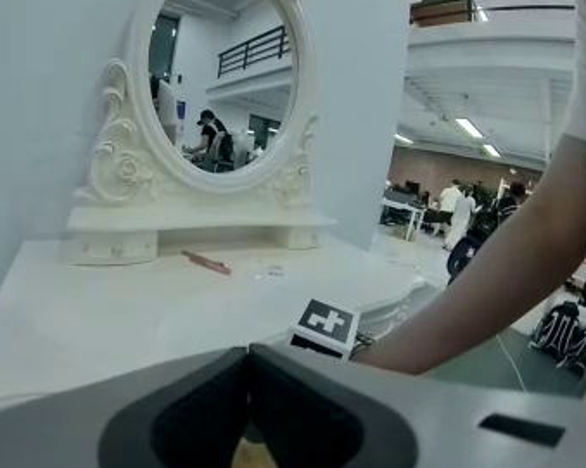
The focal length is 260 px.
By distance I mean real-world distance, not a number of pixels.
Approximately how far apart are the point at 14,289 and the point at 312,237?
0.74m

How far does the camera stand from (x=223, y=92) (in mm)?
635

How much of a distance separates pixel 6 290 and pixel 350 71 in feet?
3.79

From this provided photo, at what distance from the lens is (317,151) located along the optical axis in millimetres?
883

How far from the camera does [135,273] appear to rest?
0.45m

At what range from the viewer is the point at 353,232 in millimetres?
1188

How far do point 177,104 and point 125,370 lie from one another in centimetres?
58.7

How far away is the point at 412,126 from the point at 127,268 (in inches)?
201.08

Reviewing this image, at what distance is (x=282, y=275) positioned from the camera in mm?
602

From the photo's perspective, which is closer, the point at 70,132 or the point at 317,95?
the point at 70,132

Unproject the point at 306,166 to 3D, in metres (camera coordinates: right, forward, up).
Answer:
(0.049, 0.860, 0.223)

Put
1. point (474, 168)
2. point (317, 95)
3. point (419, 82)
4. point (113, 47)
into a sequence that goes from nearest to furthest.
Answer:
1. point (113, 47)
2. point (317, 95)
3. point (419, 82)
4. point (474, 168)

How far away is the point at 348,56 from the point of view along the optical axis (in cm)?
85.2

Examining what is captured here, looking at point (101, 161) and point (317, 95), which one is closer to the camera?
point (101, 161)

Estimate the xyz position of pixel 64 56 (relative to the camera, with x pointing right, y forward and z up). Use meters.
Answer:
(-0.480, 0.362, 0.391)

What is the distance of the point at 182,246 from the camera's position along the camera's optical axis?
630 millimetres

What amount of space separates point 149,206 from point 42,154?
0.28 m

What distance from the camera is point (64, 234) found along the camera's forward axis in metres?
0.48

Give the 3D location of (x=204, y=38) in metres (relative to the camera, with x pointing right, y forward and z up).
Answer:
(-0.210, 0.548, 0.508)

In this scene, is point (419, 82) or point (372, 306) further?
point (419, 82)

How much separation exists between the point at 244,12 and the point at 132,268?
2.414 feet

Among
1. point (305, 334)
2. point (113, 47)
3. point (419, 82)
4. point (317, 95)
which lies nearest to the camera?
point (305, 334)

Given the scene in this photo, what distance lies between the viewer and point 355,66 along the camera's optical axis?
2.922 ft
